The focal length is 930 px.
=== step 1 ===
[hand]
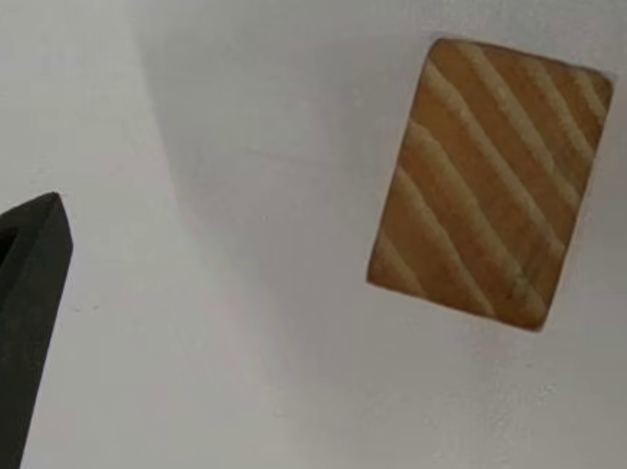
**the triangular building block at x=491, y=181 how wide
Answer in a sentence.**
For the triangular building block at x=491, y=181, the width is 1.0 in.

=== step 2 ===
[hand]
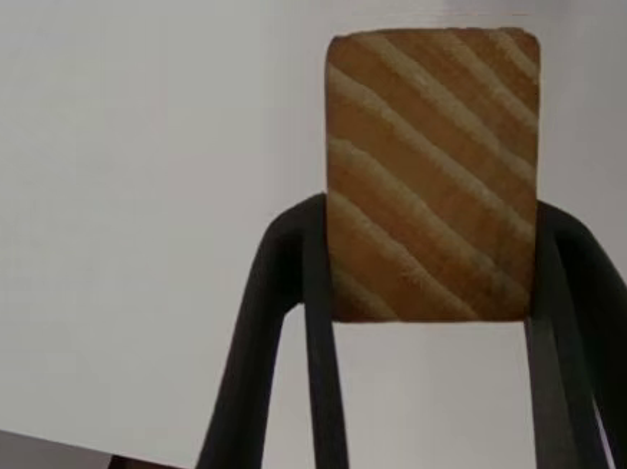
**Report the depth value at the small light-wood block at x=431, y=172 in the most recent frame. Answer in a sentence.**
Relative to the camera, the small light-wood block at x=431, y=172 in the most recent frame sits at a depth of 4.3 in.

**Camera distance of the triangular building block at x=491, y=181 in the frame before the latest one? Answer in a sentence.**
Looking through the camera, the triangular building block at x=491, y=181 in the frame before the latest one is about 4.9 in away.

